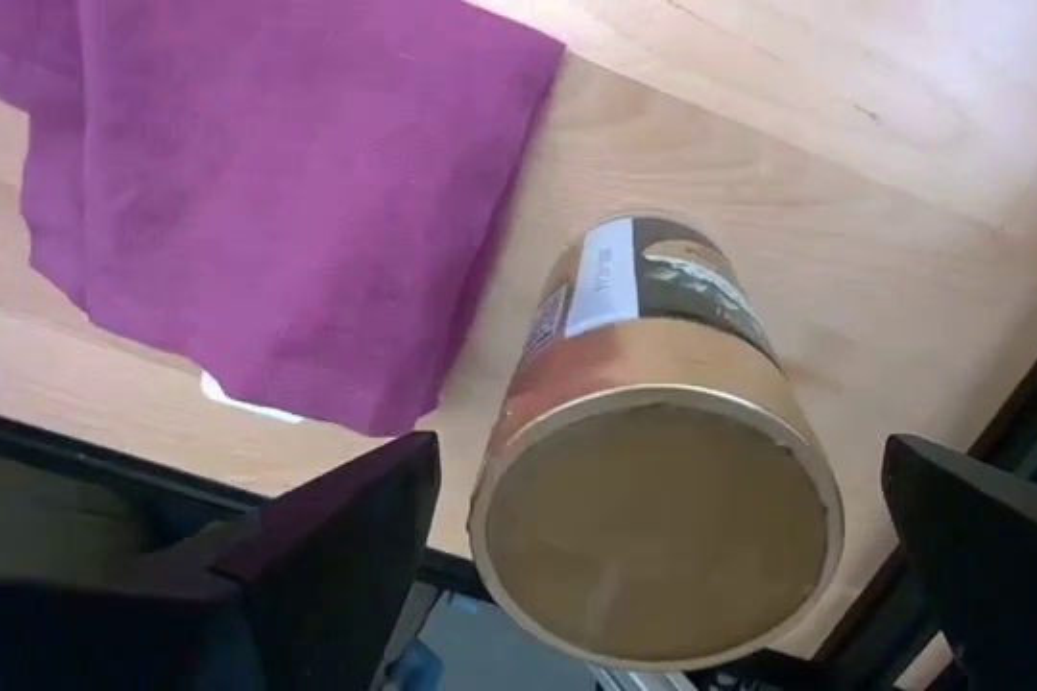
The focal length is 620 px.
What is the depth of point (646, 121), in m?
0.174
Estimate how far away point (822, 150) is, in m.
0.176
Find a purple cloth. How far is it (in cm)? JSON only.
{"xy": [273, 183], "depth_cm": 15.3}
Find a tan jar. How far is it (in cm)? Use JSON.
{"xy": [648, 453], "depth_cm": 9.0}
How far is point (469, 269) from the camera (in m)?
0.186
